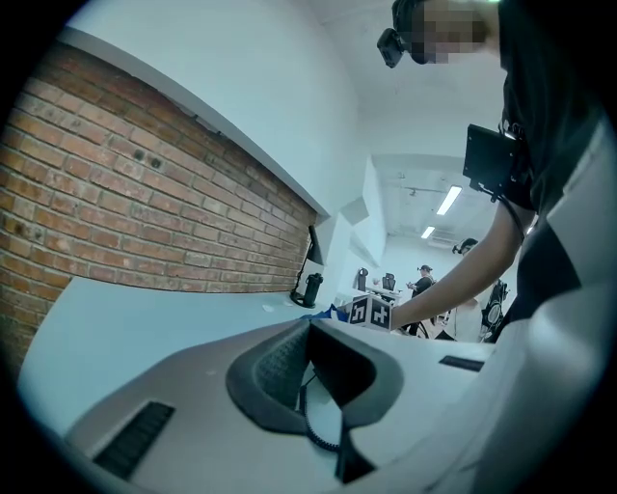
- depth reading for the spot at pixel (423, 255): 478.5 centimetres.
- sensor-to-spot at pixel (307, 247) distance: 118.8 centimetres.
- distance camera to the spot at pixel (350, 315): 29.2 centimetres.
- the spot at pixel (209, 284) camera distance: 57.7 centimetres.
